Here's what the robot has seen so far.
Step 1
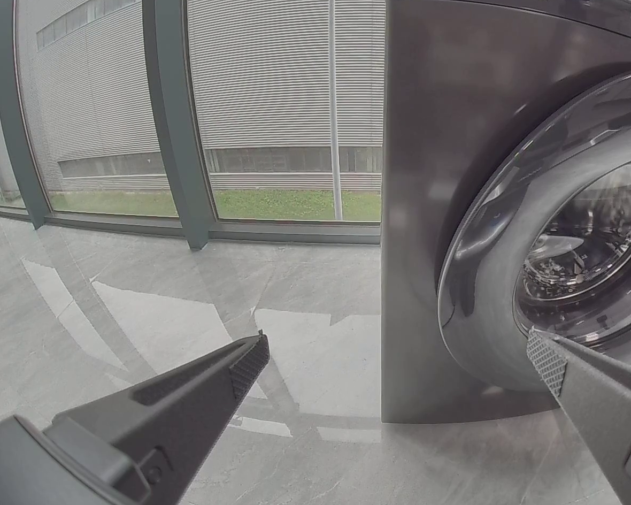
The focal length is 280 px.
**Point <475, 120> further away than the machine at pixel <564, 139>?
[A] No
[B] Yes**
B

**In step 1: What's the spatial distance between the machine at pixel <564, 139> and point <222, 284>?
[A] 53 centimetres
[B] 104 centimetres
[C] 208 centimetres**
B

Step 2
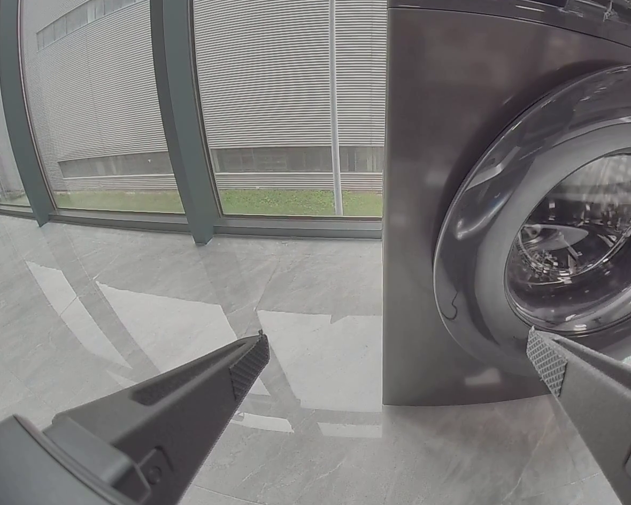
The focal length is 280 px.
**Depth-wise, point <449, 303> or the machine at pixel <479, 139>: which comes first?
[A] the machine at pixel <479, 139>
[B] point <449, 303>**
A

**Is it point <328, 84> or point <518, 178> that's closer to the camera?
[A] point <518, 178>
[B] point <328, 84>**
A

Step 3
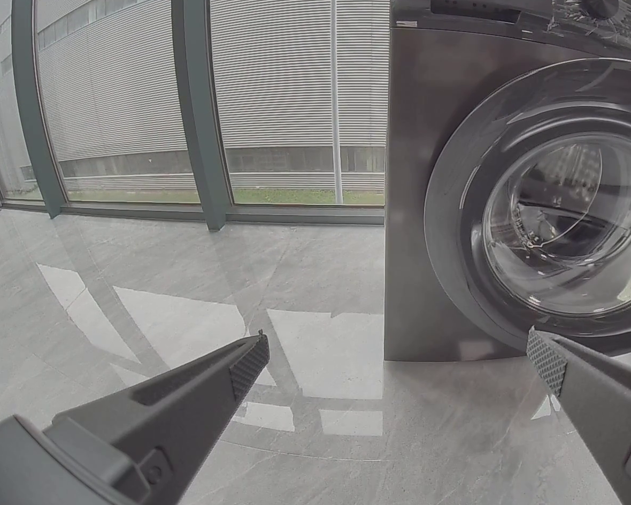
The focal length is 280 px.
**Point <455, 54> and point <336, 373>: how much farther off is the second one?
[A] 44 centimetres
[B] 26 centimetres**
A

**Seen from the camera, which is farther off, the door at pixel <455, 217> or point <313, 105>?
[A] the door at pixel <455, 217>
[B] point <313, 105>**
B

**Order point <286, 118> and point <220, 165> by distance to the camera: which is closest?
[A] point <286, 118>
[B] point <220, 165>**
A

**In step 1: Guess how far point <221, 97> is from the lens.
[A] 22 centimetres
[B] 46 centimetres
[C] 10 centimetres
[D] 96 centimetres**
D

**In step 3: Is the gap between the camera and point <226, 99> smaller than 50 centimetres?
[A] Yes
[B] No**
B

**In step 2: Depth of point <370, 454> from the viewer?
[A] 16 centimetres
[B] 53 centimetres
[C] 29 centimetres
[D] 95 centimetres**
B

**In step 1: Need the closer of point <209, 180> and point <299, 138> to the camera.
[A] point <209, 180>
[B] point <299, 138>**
B

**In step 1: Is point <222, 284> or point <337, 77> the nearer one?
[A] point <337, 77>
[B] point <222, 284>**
A

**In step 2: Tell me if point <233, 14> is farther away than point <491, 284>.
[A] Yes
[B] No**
A

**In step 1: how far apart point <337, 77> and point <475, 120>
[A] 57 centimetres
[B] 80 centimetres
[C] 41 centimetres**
B

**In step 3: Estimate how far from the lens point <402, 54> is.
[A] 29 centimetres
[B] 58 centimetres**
A

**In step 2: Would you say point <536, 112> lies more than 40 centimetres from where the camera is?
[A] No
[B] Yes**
A

